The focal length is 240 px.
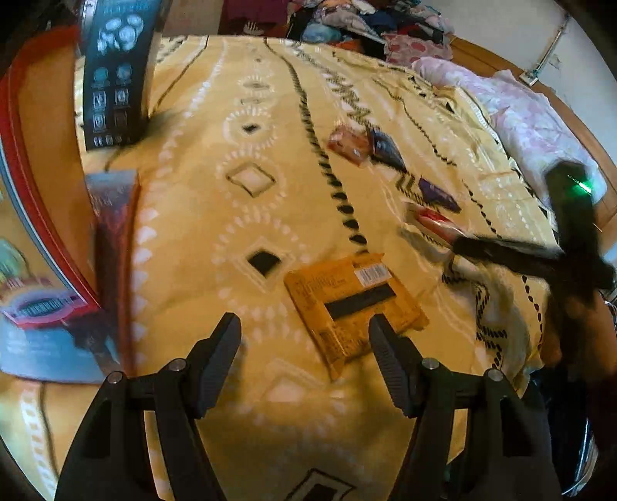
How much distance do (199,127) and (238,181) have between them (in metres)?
0.11

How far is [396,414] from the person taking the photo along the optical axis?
5.21 inches

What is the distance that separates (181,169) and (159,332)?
0.15m

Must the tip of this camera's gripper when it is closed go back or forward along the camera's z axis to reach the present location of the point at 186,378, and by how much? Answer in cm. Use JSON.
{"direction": "back", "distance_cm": 6.5}

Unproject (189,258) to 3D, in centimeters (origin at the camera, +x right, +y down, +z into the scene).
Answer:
(-8.4, 0.1, 15.4)

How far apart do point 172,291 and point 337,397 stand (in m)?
0.13

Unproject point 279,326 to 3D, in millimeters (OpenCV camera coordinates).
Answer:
(-18, 46, 150)

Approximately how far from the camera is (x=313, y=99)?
38.7cm

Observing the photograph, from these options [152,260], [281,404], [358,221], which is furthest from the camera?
[358,221]

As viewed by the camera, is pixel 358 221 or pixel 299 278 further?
pixel 358 221

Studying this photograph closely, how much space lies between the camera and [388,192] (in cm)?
27.7

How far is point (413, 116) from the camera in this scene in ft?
1.69

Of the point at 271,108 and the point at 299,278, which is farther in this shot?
the point at 271,108

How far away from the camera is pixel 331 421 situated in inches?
4.79

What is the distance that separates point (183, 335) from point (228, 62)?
23.62 inches

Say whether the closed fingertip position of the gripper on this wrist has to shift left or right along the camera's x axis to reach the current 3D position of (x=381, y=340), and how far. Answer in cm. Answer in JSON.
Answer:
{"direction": "right", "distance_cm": 3.0}

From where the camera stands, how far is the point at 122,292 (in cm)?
11.6

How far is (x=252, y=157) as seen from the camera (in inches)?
9.20

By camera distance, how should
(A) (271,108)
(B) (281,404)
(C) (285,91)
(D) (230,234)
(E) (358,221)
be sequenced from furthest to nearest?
1. (C) (285,91)
2. (A) (271,108)
3. (E) (358,221)
4. (D) (230,234)
5. (B) (281,404)

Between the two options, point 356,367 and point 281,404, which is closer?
point 281,404

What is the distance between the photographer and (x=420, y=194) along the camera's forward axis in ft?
0.99

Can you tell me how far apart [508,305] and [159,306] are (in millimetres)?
379

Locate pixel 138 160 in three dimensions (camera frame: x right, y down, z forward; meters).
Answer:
(-0.172, -0.098, 0.181)

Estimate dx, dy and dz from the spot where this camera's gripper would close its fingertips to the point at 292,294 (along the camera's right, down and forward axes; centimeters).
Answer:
(-1.0, -0.9, 2.9)

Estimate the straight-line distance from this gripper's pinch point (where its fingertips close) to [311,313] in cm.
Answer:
1.9

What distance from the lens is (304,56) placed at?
2.086ft

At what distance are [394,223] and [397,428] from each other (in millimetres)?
201
